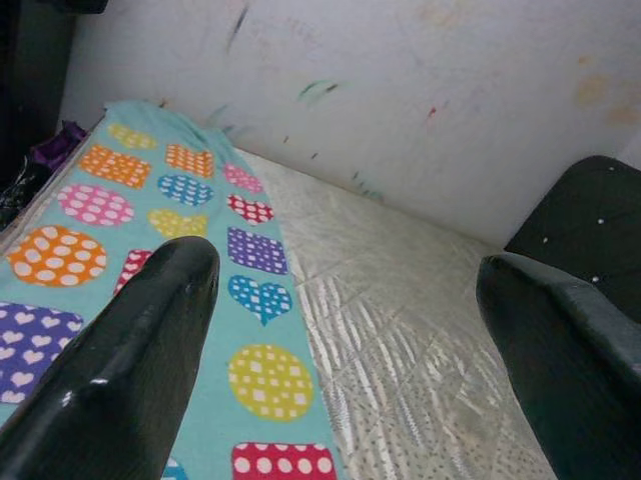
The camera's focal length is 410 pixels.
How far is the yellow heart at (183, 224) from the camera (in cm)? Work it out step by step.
Actual size: about 11.1 cm
Endpoints: (152, 224), (206, 224)
Apparent size = 206 - 152 = 54 px
Depth = focal length * actual size / apparent size = 410 * 11.1 / 54 = 84.3 cm
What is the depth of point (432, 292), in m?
1.110
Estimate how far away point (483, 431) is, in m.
0.718
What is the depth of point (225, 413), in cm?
51.3
